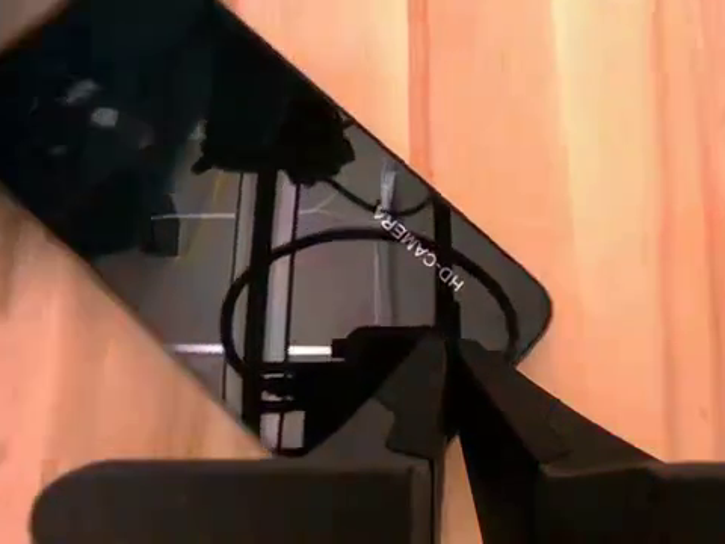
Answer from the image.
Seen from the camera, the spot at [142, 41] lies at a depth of 14.9 centimeters.
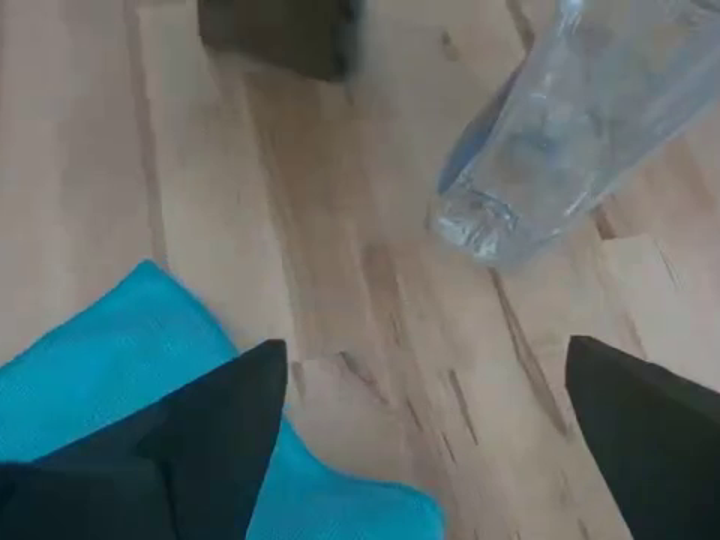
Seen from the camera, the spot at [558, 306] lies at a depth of 24.4 centimeters.
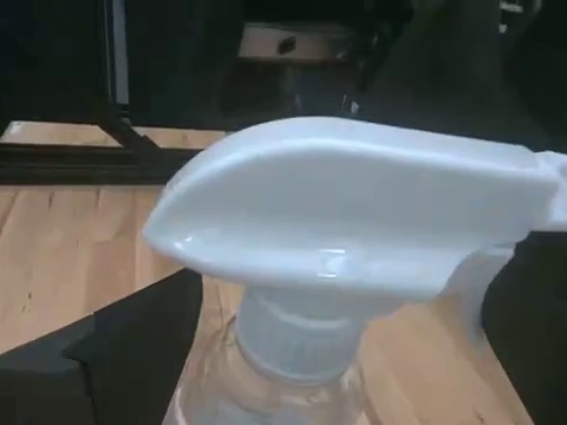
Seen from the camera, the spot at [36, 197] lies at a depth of 46.4 centimeters.
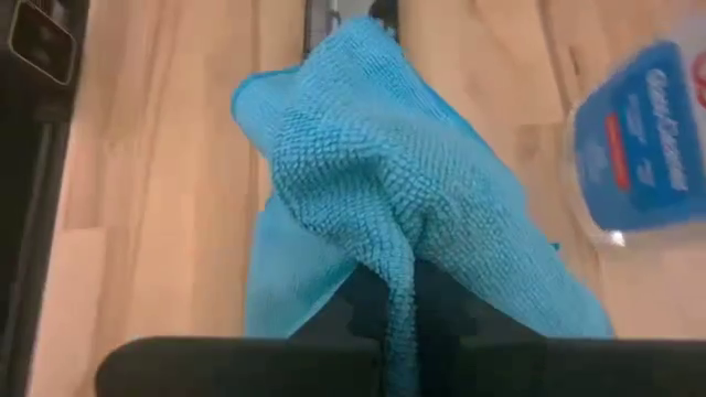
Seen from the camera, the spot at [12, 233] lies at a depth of 23.6 centimeters.
